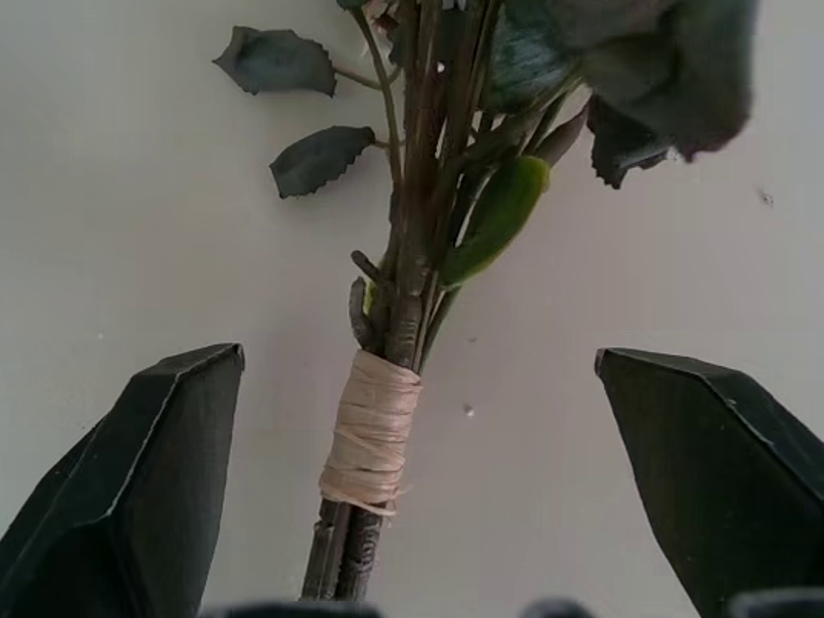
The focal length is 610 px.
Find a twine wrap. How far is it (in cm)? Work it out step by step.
Location: (369, 437)
Endpoints: (355, 504), (391, 363)
Size in pixels = √((391 − 355)² + (504 − 363)²) = 146 px
Actual size ≈ 2.7 cm
Distance from the camera = focal length × actual size / size in pixels = 610 × 2.7 / 146 = 11.3 cm
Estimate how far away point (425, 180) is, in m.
0.12
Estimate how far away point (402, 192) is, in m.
0.12
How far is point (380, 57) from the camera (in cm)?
16.1
